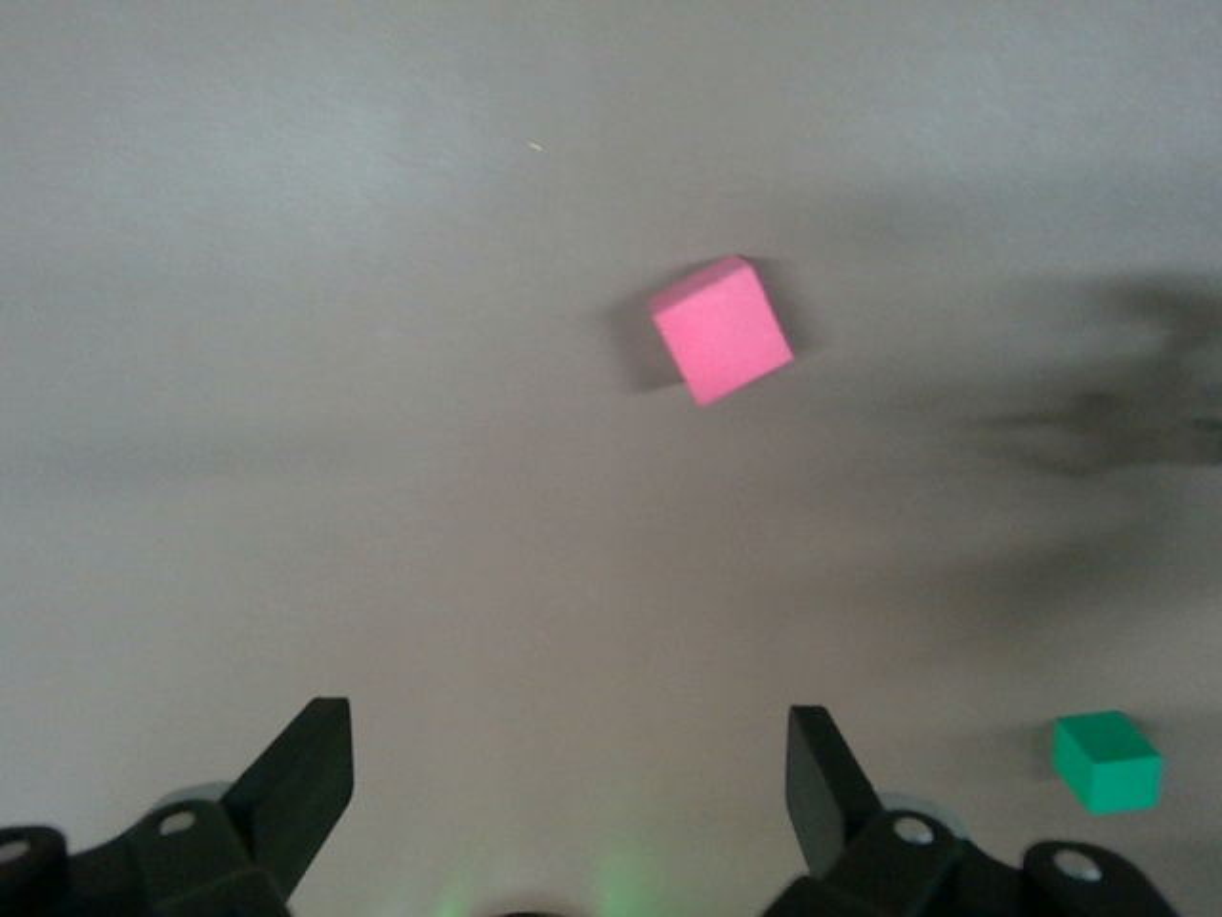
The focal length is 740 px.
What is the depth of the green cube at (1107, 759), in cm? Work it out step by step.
Physical size ≈ 7.5 cm
Opposite edges: (1107, 711), (1107, 814)
Size in pixels = 814 - 711 = 103 px
Distance from the camera = focal length * physical size / size in pixels = 740 * 7.5 / 103 = 53.9 cm
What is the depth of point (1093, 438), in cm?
49.6
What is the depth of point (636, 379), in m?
0.48
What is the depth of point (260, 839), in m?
0.12
